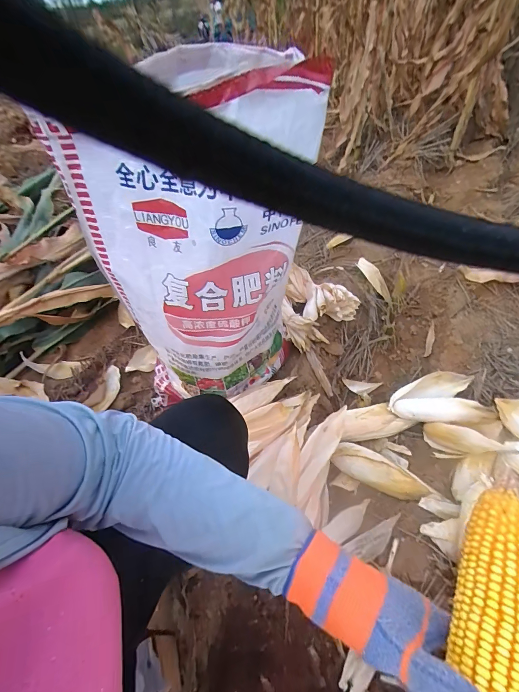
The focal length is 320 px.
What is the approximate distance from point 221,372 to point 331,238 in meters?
1.024

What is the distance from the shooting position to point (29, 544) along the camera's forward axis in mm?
220

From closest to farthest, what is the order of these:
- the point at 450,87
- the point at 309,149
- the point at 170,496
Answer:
the point at 170,496 → the point at 309,149 → the point at 450,87

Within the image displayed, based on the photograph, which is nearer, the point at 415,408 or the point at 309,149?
the point at 309,149

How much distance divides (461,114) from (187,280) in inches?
73.97

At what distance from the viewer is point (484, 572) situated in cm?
22.0

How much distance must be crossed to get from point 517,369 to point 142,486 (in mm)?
981

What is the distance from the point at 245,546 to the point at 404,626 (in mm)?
124

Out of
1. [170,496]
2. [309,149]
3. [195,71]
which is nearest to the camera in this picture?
[170,496]

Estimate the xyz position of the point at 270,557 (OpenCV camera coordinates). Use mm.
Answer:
(8, 169, 256)

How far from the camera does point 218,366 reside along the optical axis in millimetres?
706

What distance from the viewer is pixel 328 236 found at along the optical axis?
1488 mm

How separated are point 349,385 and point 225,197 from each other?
2.292ft

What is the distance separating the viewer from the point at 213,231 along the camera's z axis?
1.653 feet

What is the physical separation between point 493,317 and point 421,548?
2.586ft

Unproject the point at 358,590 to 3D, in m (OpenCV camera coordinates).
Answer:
(0.076, 0.186, 0.244)

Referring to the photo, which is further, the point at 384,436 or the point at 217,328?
the point at 384,436

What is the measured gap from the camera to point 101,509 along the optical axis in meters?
0.304

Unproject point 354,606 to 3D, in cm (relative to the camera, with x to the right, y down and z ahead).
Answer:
(7.1, 19.6, 24.0)

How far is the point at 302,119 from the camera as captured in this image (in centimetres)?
41.9

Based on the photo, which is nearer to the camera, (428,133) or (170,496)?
(170,496)

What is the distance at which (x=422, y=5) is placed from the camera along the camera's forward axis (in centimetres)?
168.0

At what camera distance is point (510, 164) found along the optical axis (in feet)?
5.203
